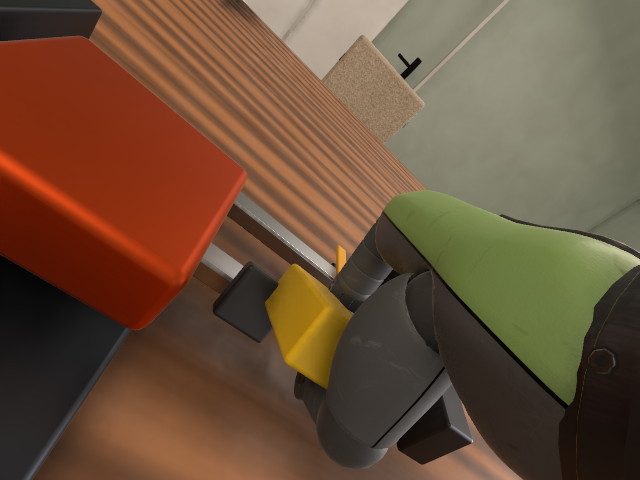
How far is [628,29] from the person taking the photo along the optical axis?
269.9 cm

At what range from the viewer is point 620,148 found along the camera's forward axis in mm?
3152

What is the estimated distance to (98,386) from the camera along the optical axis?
0.450 feet

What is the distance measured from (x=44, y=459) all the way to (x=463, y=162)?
3542mm

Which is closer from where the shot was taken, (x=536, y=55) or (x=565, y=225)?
(x=536, y=55)

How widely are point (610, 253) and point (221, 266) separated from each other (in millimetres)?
144

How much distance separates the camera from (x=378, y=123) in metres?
1.784

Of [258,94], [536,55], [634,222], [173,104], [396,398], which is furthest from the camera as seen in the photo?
[634,222]

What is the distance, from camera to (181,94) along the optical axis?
34.3cm

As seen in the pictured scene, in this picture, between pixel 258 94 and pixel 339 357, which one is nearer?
pixel 339 357

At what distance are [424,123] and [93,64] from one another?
3272 millimetres

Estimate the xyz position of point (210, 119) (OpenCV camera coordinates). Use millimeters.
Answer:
(-106, -117, 353)

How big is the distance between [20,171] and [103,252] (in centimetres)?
2.7

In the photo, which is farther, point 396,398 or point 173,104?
point 173,104

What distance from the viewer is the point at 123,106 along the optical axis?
138 mm

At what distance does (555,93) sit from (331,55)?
6.027 ft

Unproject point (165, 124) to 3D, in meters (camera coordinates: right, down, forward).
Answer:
(-0.064, -0.048, 0.151)

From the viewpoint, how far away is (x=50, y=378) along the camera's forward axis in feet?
0.386

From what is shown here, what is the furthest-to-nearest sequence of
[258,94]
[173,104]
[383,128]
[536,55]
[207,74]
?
[536,55] → [383,128] → [258,94] → [207,74] → [173,104]

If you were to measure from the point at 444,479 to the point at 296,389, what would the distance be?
18.5cm

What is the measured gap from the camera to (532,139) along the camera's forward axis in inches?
123.91

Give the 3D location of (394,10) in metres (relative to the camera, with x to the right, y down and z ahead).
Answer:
(0.533, -1.643, 2.612)

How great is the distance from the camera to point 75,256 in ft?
0.331
